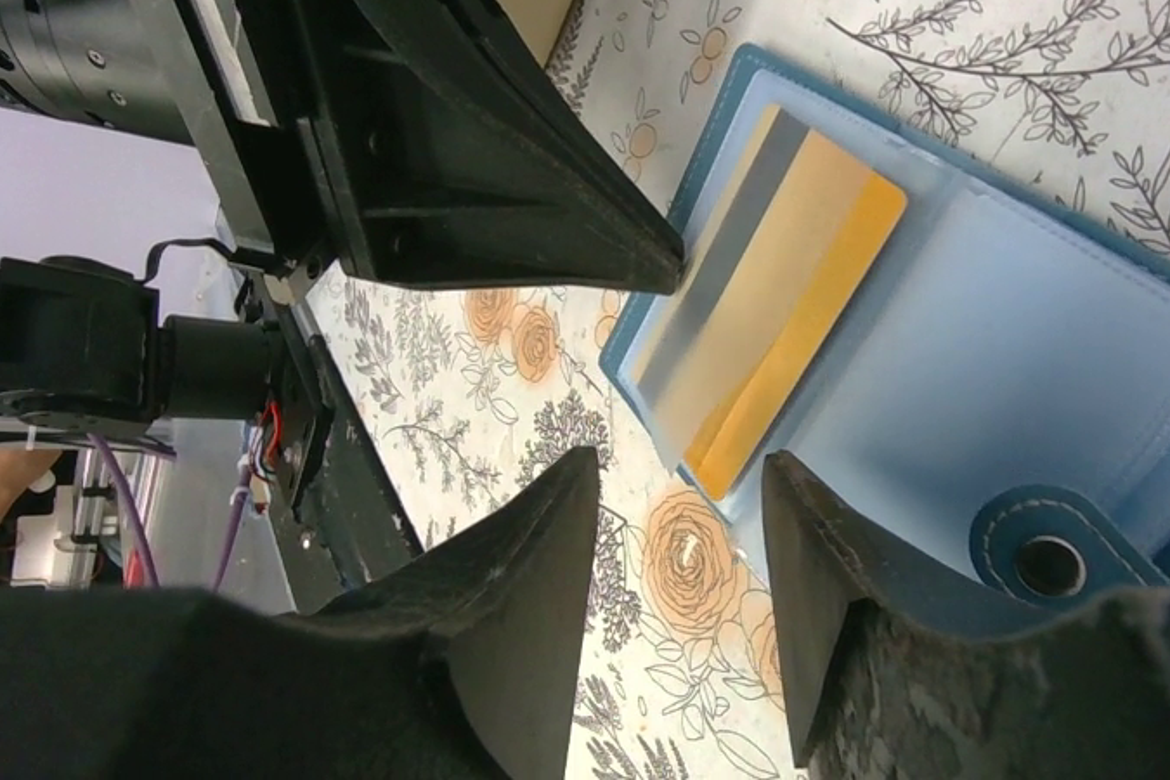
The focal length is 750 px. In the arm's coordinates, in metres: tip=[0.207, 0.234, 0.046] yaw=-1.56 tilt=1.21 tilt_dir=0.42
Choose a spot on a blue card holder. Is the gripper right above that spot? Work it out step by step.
Blue card holder: pixel (1061, 411)
Spot straight below the gripper: (810, 467)
Offset right in the picture ≈ 0.060 m
Offset up in the picture ≈ 0.008 m
Picture right, in the arm's axes = (cos(yaw), sin(yaw)) = (cos(-1.56), sin(-1.56)) = (0.011, -1.000)
Picture up, in the arm's axes = (-sin(yaw), cos(yaw)) = (1.000, 0.011)
Move = offset right * picture right + offset up * picture up = 0.060 * (0.011, -1.000) + 0.008 * (1.000, 0.011) = (0.009, -0.060) m
Target = tip + move = (0.207, 0.234) + (0.009, -0.060) = (0.216, 0.174) m
Distance to move = sqrt(0.009^2 + (-0.060)^2) = 0.061 m
Lined up (within 0.02 m)? 0.061 >= 0.02, so no
